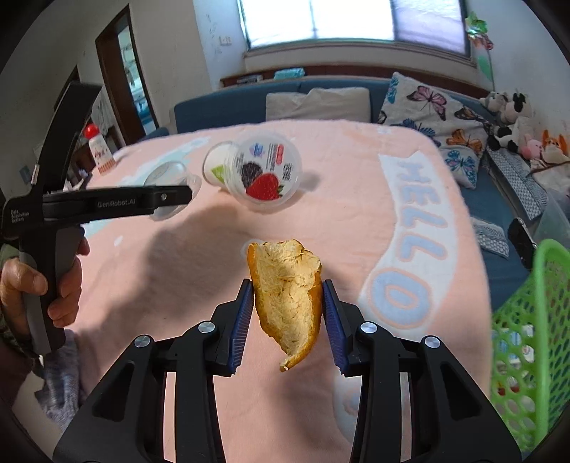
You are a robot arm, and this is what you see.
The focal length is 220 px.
**How far away does the spot at (322, 400) sit from the point where this was shot (inches)?**
4.3

**what is distance of the spot at (117, 166) to the camera
(Unit: inches)**
22.3

**How far is the spot at (268, 361) away from the spot at (433, 333) (inches)?**
4.9

**Please give distance of the spot at (117, 166) from the spot at (324, 368). (Unit: inches)**
32.1

**Which is further into the scene, the spot at (324, 368) or the spot at (406, 265)?**
spot at (406, 265)

**Estimate how far from the lens the spot at (433, 333) is. (Unit: inches)**
4.9

**How distant is the spot at (272, 251) from the spot at (322, 400) (inches)?**
4.1

